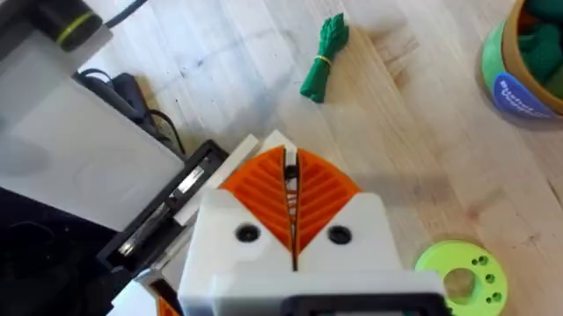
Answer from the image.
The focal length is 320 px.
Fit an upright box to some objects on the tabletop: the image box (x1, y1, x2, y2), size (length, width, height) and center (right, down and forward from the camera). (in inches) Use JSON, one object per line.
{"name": "green string bundle", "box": [300, 13, 349, 103], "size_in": [4.0, 1.2, 0.9], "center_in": [2.0, -4.6, 14.7]}

